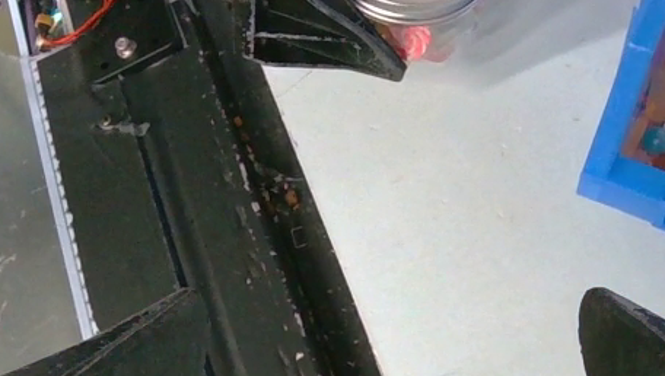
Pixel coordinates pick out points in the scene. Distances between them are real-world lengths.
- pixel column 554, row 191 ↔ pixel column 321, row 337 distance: 15.6 centimeters.
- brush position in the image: No brush in view.
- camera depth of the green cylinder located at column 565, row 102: Not in the image.
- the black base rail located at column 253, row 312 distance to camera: 36.5 centimeters.
